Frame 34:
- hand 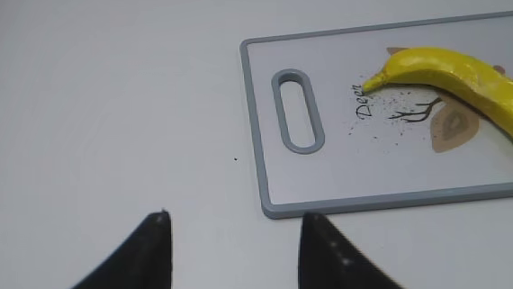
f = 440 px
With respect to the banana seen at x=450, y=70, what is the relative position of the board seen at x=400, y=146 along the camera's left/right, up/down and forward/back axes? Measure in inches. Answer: 2.0 inches to the left, then 2.6 inches down, then 0.6 inches back.
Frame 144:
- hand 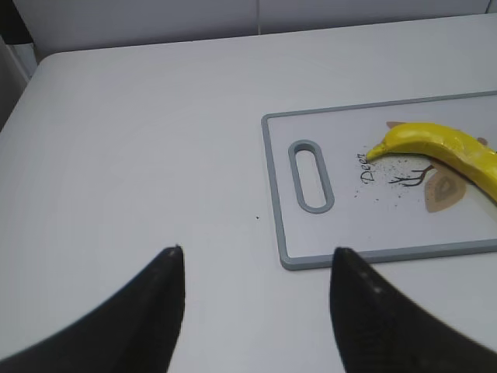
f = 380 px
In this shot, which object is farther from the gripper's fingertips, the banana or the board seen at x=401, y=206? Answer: The banana.
